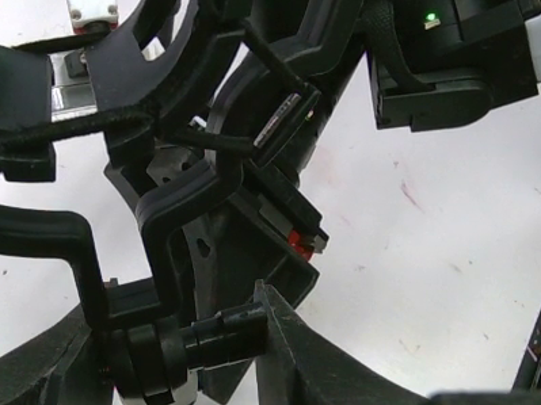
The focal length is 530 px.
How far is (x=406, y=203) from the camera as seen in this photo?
0.534 metres

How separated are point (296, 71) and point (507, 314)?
47.6 cm

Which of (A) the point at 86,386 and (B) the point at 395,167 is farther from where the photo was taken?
(B) the point at 395,167

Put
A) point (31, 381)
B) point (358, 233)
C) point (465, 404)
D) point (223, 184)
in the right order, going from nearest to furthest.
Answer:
1. point (465, 404)
2. point (31, 381)
3. point (223, 184)
4. point (358, 233)

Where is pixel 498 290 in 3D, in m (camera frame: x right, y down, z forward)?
(0.211, 0.083, 0.514)

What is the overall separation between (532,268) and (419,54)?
352 mm

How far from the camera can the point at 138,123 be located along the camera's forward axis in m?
0.084

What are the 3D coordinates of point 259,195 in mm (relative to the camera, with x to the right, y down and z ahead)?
(-5, -3, 242)

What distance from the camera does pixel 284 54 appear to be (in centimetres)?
9.5

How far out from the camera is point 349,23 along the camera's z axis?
0.315ft

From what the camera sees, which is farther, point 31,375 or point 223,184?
point 223,184

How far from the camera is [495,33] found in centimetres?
24.7

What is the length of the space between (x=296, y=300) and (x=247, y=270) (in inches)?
1.36

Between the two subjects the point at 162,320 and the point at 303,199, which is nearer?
the point at 162,320

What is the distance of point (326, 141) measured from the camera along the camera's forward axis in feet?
1.789

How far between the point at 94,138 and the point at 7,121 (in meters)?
0.427

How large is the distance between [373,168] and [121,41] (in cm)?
45.9

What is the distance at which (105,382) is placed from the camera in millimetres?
112

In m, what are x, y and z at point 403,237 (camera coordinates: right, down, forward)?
(0.124, 0.034, 0.515)

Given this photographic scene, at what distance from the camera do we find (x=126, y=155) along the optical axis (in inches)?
3.37

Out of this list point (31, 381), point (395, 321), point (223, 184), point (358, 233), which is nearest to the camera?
point (31, 381)

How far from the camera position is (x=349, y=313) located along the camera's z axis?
0.465m

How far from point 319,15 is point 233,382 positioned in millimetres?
199
